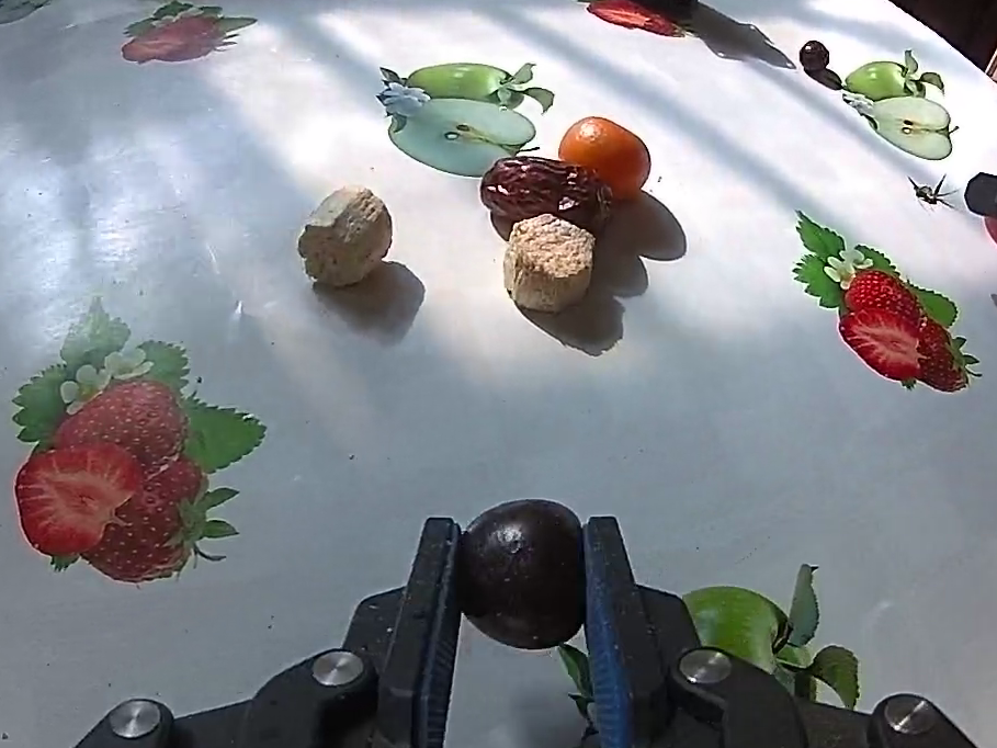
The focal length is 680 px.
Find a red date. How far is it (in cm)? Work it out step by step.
Position in the image: (547, 195)
Edge pixels: (482, 184), (612, 200)
Size in the image = sqrt((612 - 482)**2 + (200 - 184)**2) = 131 px
True size ~ 4.3 cm
Depth = focal length * true size / size in the image = 680 * 4.3 / 131 = 22.3 cm
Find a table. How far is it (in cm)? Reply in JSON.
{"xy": [328, 412], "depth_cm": 17.5}
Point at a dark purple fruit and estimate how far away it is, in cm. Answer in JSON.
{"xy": [522, 574], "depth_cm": 10.9}
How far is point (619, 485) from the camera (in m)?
0.174
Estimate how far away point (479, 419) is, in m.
0.180
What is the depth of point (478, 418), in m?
0.181
